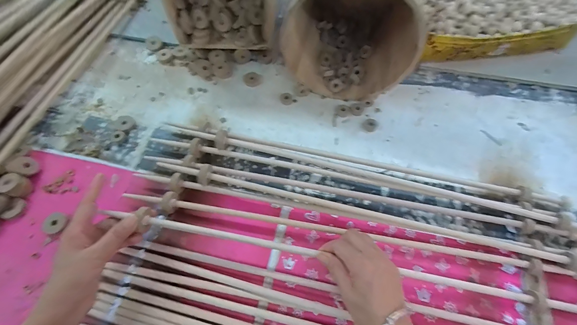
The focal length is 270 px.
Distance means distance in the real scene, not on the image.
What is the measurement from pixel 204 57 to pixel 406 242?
0.530m

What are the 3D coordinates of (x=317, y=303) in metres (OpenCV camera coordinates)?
(0.042, 0.201, 0.379)

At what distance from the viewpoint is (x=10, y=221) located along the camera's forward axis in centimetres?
43.5

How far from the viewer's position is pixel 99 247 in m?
0.333

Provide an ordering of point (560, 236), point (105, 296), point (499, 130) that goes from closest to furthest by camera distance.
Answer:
point (105, 296) < point (560, 236) < point (499, 130)

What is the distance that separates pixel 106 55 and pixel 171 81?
174 millimetres

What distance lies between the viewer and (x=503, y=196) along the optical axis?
443 mm

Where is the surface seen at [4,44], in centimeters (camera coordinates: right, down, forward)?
(-51.7, -21.5, 48.4)

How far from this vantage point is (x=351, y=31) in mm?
581

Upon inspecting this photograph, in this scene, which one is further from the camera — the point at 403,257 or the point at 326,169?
the point at 326,169

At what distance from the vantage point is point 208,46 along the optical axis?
22.19 inches

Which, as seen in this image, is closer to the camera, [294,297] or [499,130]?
[294,297]

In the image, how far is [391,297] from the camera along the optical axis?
31.1cm

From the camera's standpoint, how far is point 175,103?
21.58 inches

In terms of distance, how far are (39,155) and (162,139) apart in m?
0.215

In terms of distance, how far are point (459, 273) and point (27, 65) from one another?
2.768ft

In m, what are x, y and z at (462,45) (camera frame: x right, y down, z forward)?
(0.343, -0.232, 0.525)

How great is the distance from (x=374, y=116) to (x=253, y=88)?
254mm

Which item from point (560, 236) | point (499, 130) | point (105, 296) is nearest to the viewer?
point (105, 296)

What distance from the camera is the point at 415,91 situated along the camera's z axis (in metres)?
0.551

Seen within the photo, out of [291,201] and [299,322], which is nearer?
[299,322]

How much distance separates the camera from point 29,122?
491 millimetres

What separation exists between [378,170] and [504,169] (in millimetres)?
226
